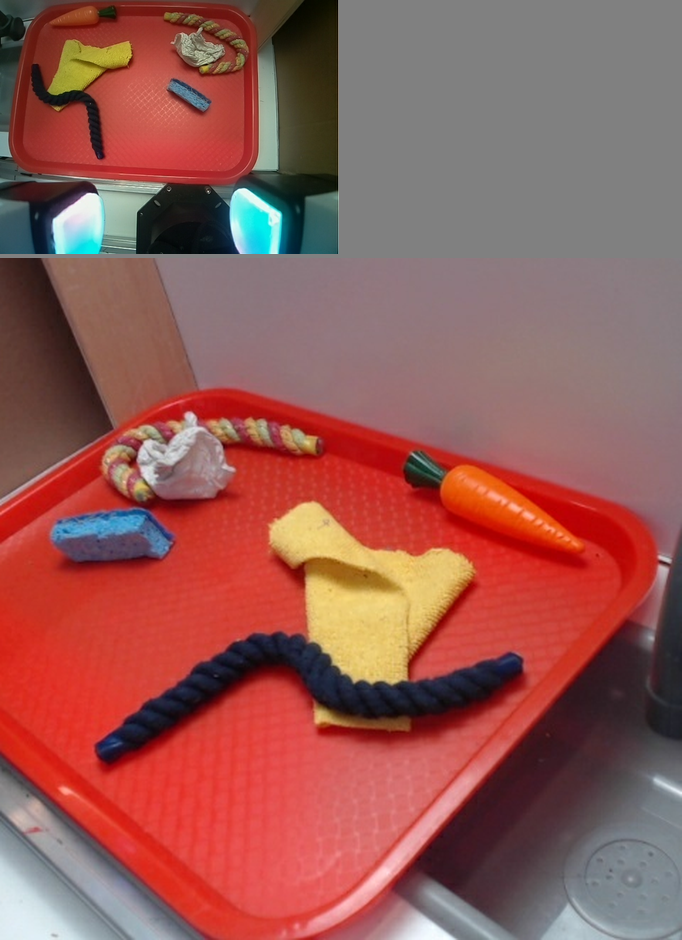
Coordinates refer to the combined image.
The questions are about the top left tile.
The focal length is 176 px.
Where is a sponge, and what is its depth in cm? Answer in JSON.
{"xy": [189, 95], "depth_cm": 27.0}
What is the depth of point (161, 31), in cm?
30.6
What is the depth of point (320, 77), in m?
0.191
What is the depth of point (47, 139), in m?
0.302
